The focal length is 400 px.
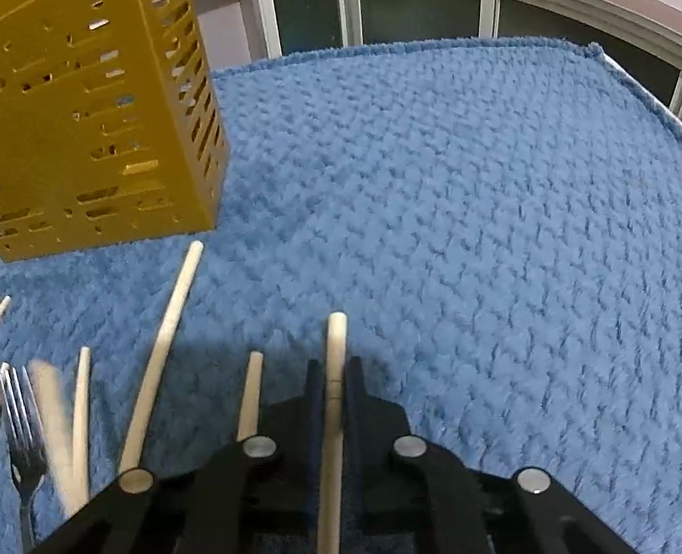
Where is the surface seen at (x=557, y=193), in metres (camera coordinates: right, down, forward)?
(0.116, -0.044, 0.190)

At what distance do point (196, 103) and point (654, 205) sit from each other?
25.6 centimetres

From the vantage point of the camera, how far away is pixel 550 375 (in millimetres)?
131

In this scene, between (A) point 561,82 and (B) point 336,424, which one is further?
(A) point 561,82

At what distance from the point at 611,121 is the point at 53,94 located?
13.54 inches

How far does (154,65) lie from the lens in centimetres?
12.1

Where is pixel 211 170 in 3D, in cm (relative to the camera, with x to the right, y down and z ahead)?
(-6.5, -5.3, 18.8)

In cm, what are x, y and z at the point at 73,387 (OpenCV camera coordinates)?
(-11.1, 4.7, 13.5)

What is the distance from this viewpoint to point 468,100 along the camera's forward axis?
0.249m

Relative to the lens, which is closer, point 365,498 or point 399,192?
point 365,498

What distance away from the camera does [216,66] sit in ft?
3.436

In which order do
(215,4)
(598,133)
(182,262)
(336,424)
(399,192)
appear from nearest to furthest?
1. (336,424)
2. (182,262)
3. (399,192)
4. (598,133)
5. (215,4)

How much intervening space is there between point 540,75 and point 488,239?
211 millimetres

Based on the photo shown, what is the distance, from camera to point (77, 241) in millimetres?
179

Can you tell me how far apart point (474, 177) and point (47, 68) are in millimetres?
206

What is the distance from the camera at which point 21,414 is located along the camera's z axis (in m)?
0.125

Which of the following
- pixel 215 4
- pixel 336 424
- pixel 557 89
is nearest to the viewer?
pixel 336 424

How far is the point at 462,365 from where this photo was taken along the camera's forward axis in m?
0.136

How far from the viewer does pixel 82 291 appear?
166 mm

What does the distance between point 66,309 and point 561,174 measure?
0.885 feet

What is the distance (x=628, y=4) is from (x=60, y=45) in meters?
0.980

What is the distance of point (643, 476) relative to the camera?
100mm

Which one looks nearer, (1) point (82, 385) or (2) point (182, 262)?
(1) point (82, 385)
